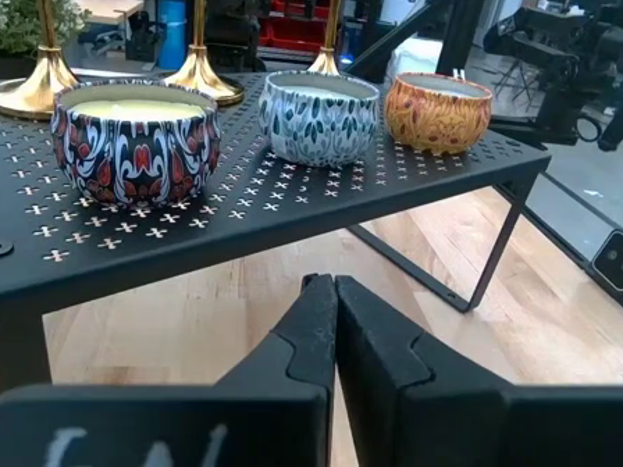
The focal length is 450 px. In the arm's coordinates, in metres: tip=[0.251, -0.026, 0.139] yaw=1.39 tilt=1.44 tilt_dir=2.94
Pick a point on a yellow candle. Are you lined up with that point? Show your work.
Yellow candle: at (123, 113)
Where the gripper would land if lowered vertically: below the picture
Error right in the picture ≈ -0.073 m
Error up in the picture ≈ 0.068 m
Picture right, in the arm's axes = (cos(yaw), sin(yaw)) = (cos(1.39), sin(1.39)) = (0.180, 0.984)
Picture up, in the arm's axes = (-sin(yaw), cos(yaw)) = (-0.984, 0.180)
Move = error right · picture right + error up · picture up = -0.073 · (0.180, 0.984) + 0.068 · (-0.984, 0.180) = (-0.080, -0.060) m
Goal = tip + move = (0.251, -0.026) + (-0.080, -0.060) = (0.171, -0.086) m
Length of the move = √((-0.080)² + (-0.060)²) = 0.100 m
Lined up (within 0.02 m)? 0.100 ≥ 0.02, so no
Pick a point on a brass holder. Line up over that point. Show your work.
Brass holder: at (21, 97)
Where the gripper would land if lowered vertically: below the picture
Error right in the picture ≈ -0.156 m
Error up in the picture ≈ 0.151 m
Picture right, in the arm's axes = (cos(yaw), sin(yaw)) = (cos(1.39), sin(1.39)) = (0.180, 0.984)
Picture up, in the arm's axes = (-sin(yaw), cos(yaw)) = (-0.984, 0.180)
Move = error right · picture right + error up · picture up = -0.156 · (0.180, 0.984) + 0.151 · (-0.984, 0.180) = (-0.177, -0.126) m
Goal = tip + move = (0.251, -0.026) + (-0.177, -0.126) = (0.074, -0.152) m
Length of the move = √((-0.177)² + (-0.126)²) = 0.217 m
Already lined up (within 0.02 m)? 0.217 ≥ 0.02, so no
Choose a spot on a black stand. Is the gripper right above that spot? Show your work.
Black stand: at (426, 280)
Where the gripper would land if lowered vertically: below the picture
Error right in the picture ≈ 0.122 m
Error up in the picture ≈ 0.233 m
Picture right, in the arm's axes = (cos(yaw), sin(yaw)) = (cos(1.39), sin(1.39)) = (0.180, 0.984)
Picture up, in the arm's axes = (-sin(yaw), cos(yaw)) = (-0.984, 0.180)
Move = error right · picture right + error up · picture up = 0.122 · (0.180, 0.984) + 0.233 · (-0.984, 0.180) = (-0.207, 0.162) m
Goal = tip + move = (0.251, -0.026) + (-0.207, 0.162) = (0.044, 0.136) m
Length of the move = √((-0.207)² + 0.162²) = 0.263 m
Lined up (within 0.02 m)? 0.263 ≥ 0.02, so no
